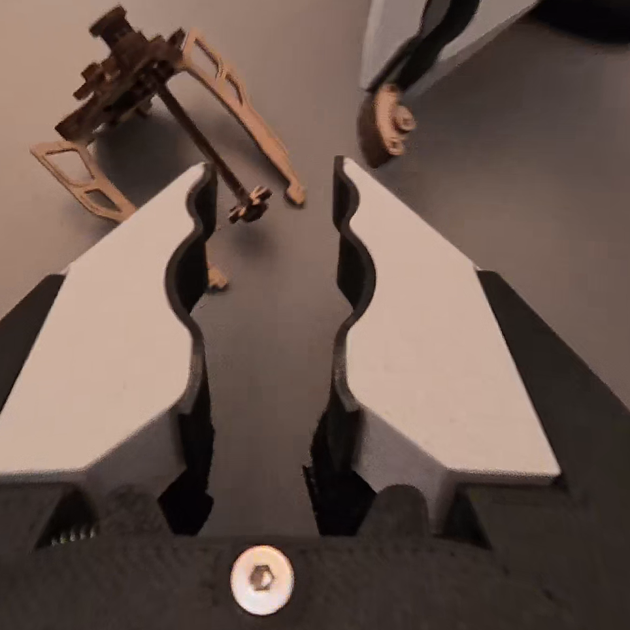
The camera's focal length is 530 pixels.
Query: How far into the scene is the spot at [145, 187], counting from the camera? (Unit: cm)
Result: Around 19.0cm.
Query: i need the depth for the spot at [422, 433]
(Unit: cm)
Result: Around 7.2cm.
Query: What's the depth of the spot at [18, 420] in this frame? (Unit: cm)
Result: Around 7.1cm.
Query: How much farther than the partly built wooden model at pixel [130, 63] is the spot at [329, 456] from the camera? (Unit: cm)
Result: Around 4.1cm.
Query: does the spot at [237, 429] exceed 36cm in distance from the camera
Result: No.
